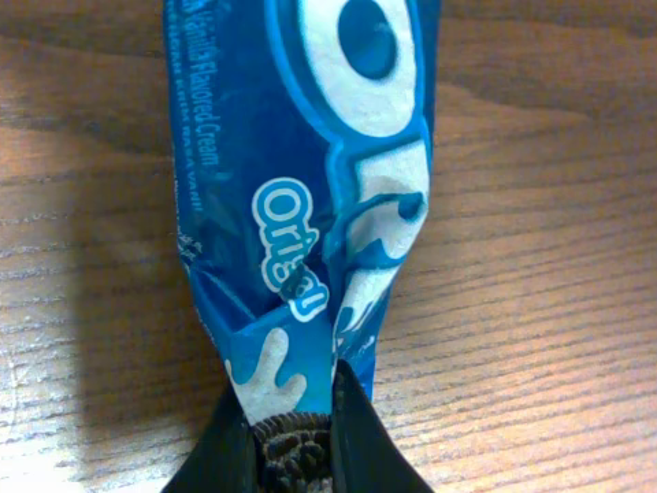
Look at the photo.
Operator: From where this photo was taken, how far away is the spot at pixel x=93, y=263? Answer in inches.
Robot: 3.6 inches or so.
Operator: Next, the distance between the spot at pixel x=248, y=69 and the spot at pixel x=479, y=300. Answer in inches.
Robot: roughly 3.3 inches
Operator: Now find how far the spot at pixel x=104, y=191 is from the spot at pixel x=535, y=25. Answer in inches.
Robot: roughly 4.4 inches
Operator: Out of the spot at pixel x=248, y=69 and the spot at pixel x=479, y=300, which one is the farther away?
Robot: The spot at pixel x=479, y=300 is more distant.
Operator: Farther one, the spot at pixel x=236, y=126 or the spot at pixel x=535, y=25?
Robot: It's the spot at pixel x=535, y=25.
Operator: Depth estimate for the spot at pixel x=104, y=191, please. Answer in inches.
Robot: Somewhere near 3.6 inches.
